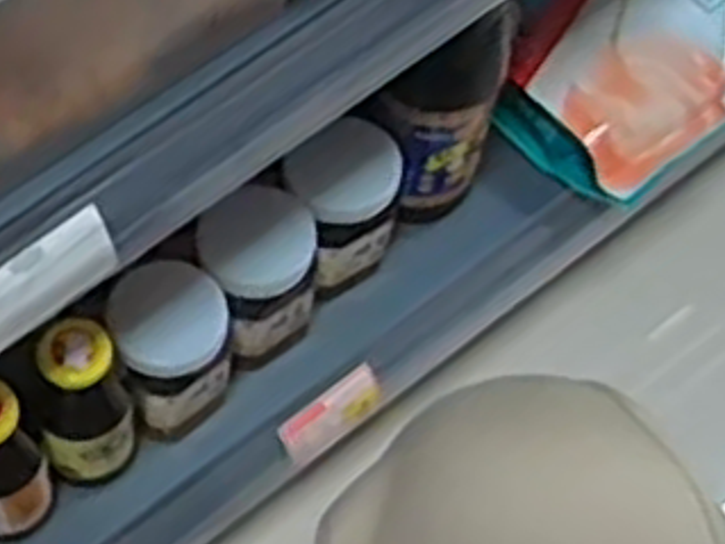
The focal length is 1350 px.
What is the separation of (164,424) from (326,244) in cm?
15.2

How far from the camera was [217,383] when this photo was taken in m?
0.849

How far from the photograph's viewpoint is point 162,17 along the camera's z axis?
1.961ft

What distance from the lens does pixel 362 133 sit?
2.882 feet

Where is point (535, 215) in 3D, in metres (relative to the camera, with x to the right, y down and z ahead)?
(0.114, -0.037, 0.979)

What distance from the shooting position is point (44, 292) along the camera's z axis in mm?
614

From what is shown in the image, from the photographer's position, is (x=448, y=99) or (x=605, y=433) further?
(x=448, y=99)

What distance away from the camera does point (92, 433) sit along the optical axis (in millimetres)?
782

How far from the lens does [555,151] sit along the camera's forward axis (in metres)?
0.993

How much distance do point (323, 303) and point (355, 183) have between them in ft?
0.318

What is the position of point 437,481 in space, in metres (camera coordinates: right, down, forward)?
(0.028, 0.081, 0.533)

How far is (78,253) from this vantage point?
2.031 feet

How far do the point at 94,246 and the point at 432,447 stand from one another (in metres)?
0.189

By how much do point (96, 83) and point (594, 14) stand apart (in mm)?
499

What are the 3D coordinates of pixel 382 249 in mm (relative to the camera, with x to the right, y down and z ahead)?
(12, -14, 928)

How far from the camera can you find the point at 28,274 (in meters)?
0.606

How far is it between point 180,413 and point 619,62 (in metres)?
0.395

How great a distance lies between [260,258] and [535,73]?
0.893 feet

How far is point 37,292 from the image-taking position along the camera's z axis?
61.2 centimetres
